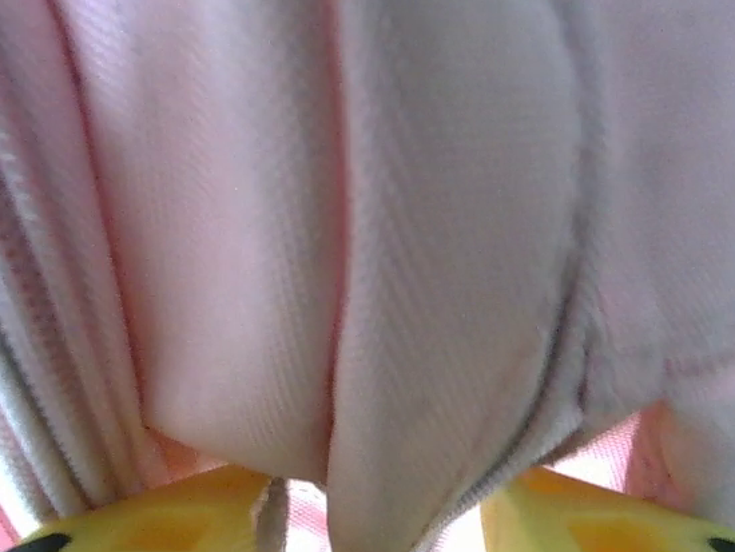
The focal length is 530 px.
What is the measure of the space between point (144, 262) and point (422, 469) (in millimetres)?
45

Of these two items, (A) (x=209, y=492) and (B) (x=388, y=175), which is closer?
(B) (x=388, y=175)

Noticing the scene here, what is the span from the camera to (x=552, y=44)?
2.19 inches

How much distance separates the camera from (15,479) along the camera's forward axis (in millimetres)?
67

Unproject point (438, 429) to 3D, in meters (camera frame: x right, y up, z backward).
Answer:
(0.009, -0.020, -0.066)

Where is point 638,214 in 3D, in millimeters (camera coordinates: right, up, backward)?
(33, 7, -63)

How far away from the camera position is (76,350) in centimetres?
6.4

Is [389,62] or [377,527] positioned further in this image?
[377,527]

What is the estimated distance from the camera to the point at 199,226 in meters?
0.063

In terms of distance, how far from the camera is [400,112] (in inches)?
2.06

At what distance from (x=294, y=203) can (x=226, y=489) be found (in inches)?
1.74

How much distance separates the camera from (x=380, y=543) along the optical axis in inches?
2.85

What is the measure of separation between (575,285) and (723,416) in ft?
0.095

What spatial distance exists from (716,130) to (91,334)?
79 millimetres

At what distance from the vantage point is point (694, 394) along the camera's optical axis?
67mm

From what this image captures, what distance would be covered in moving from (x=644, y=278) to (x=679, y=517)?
3.2 cm

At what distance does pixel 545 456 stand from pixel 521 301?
0.025m

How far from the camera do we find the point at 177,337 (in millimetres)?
69

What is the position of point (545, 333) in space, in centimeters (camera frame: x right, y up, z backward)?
(2.2, -0.7, -6.4)

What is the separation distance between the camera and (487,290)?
61 mm
